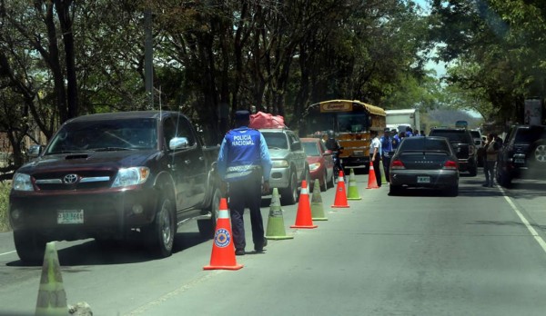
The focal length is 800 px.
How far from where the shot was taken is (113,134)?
440 inches

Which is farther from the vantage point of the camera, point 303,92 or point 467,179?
point 303,92

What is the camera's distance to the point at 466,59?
4519 centimetres

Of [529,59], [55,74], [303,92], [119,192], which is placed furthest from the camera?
[303,92]

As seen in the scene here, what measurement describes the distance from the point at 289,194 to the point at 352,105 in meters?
15.7

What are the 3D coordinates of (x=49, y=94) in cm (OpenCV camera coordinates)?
(-786, -222, 2800)

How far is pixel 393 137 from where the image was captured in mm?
32750

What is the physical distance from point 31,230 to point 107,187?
1.12 metres

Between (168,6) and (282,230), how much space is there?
33.8 feet

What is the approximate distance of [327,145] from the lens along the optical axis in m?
28.8

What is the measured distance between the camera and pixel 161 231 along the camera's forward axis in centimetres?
1042

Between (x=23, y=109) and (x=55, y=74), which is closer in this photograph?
(x=55, y=74)

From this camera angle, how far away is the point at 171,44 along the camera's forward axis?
31562 mm

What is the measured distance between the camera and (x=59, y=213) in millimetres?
9844

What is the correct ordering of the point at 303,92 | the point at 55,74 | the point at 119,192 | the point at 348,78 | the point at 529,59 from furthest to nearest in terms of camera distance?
the point at 348,78
the point at 303,92
the point at 529,59
the point at 55,74
the point at 119,192

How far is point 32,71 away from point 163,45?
523 cm

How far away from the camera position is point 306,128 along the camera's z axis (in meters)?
36.5

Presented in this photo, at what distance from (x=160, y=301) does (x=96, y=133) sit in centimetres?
408

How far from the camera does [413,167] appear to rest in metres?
21.5

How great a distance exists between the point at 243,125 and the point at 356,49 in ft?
111

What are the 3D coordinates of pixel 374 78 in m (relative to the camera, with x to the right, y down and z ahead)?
(8.19, -6.42, 64.25)

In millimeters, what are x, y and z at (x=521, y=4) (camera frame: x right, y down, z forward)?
(7223, -4476, 23109)

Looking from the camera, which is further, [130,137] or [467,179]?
[467,179]
